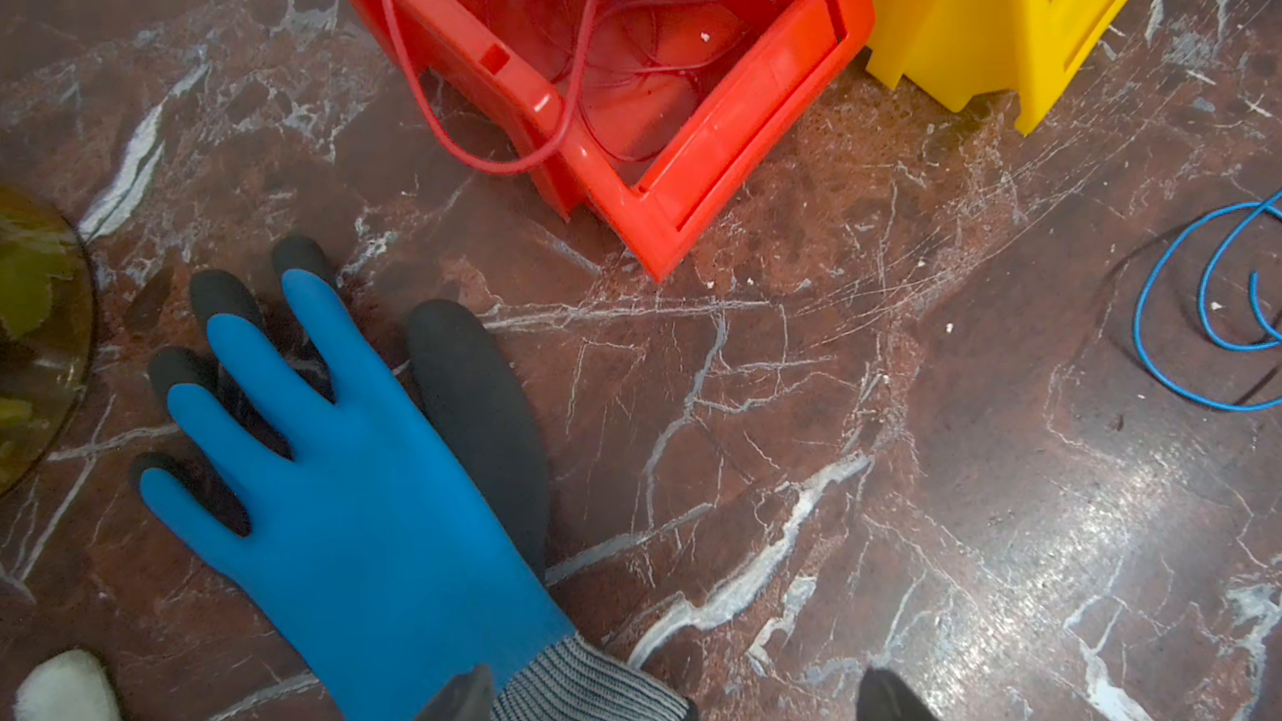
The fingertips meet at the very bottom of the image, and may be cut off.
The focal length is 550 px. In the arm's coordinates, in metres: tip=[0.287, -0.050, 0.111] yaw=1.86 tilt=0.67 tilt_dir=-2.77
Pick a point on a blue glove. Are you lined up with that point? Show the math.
Blue glove: at (385, 515)
Where the gripper would land if it went straight down: (690, 602)
Offset right in the image ≈ -0.098 m
Offset up in the image ≈ 0.029 m
Image right, in the arm's axes = (cos(yaw), sin(yaw)) = (cos(1.86), sin(1.86)) = (-0.285, 0.958)
Image up, in the arm's axes = (-sin(yaw), cos(yaw)) = (-0.958, -0.285)
Move = offset right × image right + offset up × image up = -0.098 × (-0.285, 0.958) + 0.029 × (-0.958, -0.285) = (0.000, -0.102) m
New position = tip + move = (0.287, -0.050) + (0.000, -0.102) = (0.287, -0.152) m
Distance to move = √(0.000² + (-0.102)²) = 0.102 m
Lined up (within 0.02 m)? 0.102 ≥ 0.02, so no
